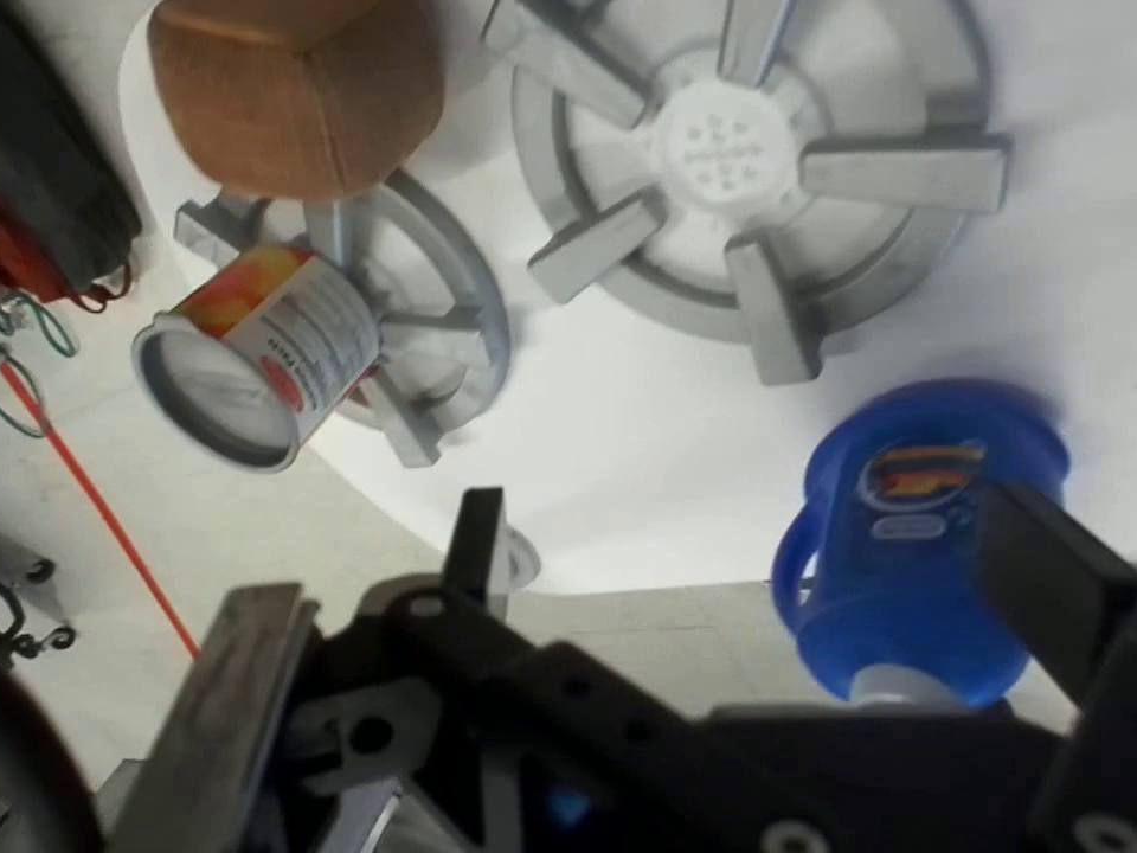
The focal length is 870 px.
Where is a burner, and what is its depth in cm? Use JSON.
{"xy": [726, 143], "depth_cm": 24.2}
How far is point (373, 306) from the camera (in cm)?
32.1
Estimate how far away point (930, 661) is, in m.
0.204
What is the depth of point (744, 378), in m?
0.298
